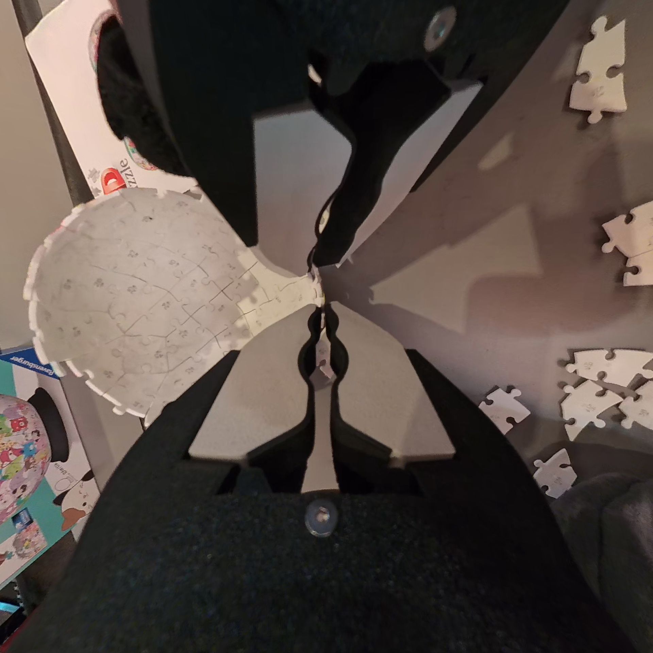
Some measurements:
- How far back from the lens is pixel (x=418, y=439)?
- The camera is 6.6 cm from pixel (x=418, y=439).
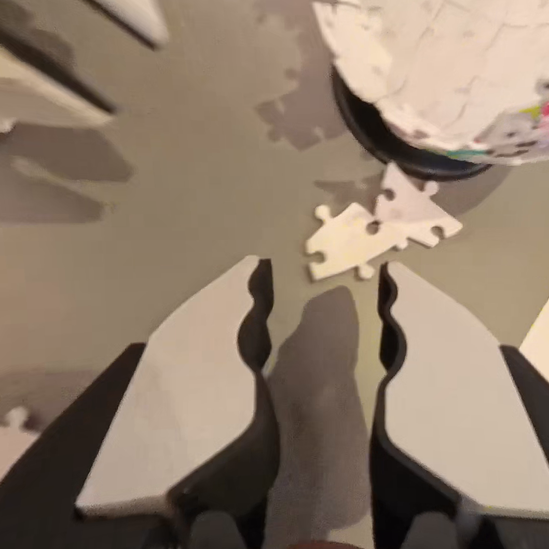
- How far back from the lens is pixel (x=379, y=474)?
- The camera is 7.1 cm from pixel (x=379, y=474).
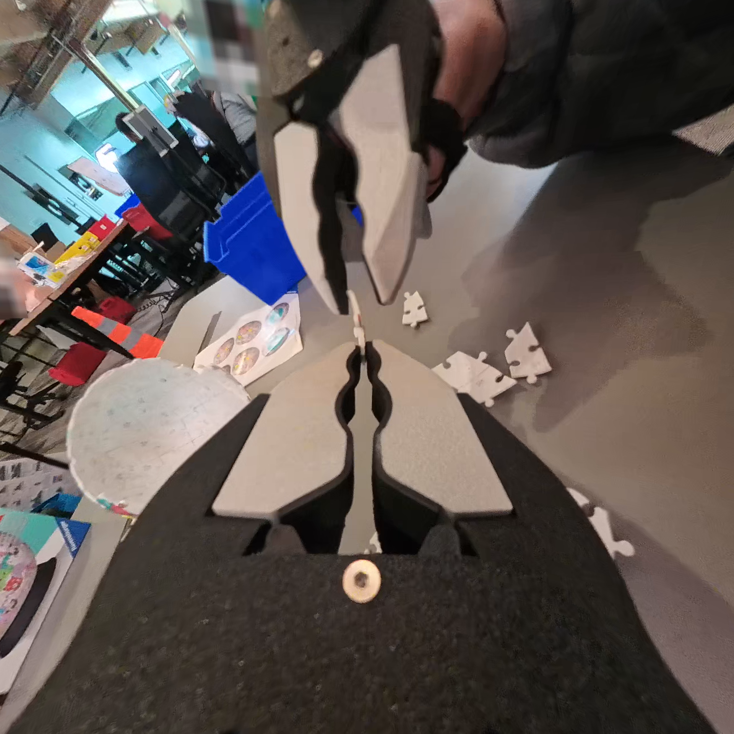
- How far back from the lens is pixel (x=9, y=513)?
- The camera is 33.1 cm from pixel (x=9, y=513).
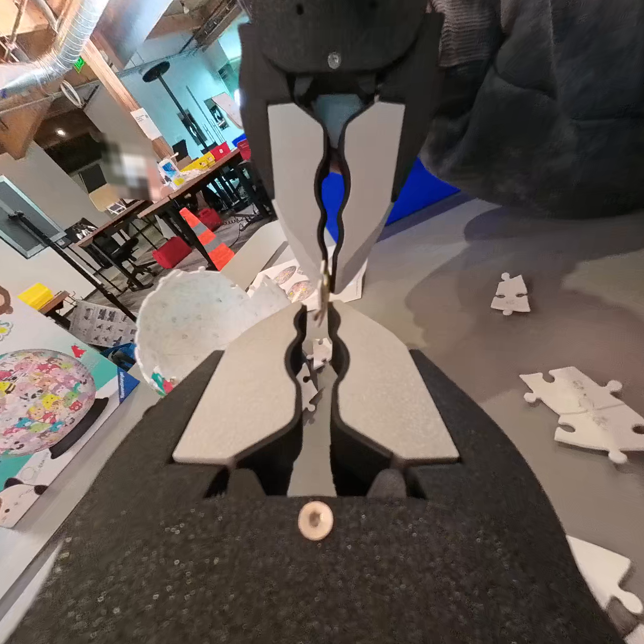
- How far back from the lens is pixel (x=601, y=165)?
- The camera is 19.7 cm from pixel (x=601, y=165).
